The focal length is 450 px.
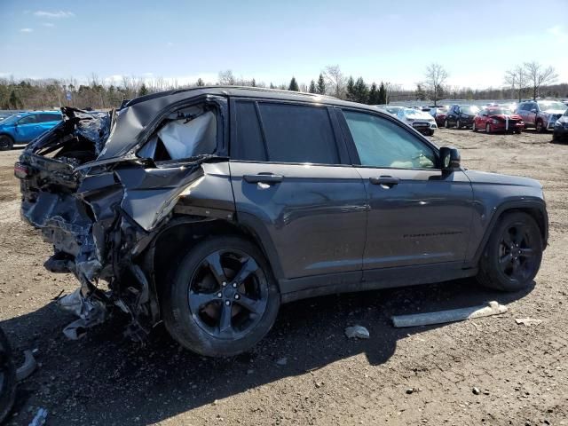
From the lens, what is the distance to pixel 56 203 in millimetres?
3527

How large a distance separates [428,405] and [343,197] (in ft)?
5.08

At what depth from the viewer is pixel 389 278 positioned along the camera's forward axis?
3830 mm

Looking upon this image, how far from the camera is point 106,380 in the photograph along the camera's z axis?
3027 millimetres

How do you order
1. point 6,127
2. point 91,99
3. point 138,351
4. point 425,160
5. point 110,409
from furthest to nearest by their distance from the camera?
point 91,99 → point 6,127 → point 425,160 → point 138,351 → point 110,409

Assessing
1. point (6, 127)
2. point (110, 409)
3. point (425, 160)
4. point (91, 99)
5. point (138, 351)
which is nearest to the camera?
point (110, 409)

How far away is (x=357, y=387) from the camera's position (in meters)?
3.01

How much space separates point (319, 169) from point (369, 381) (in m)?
1.58

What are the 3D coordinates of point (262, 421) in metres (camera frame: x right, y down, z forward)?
(-0.13, 1.25, 2.69)

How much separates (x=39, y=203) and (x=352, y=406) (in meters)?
2.85

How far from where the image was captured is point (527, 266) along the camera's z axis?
463 cm

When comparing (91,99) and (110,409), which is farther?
(91,99)

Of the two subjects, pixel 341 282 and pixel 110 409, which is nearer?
pixel 110 409

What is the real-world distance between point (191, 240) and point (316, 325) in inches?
54.1

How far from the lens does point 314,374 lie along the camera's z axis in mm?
3156

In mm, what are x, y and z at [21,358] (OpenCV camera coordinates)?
(-1938, 1072, 3307)

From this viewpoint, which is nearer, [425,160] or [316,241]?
[316,241]

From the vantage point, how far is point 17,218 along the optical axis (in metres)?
7.25

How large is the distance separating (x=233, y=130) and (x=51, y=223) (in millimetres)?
1562

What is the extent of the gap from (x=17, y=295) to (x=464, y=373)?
4090mm

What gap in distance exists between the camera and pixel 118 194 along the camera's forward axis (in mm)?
2828

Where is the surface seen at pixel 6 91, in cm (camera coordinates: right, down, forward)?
(-2954, -1290, 4766)

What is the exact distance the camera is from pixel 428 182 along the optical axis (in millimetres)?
3908
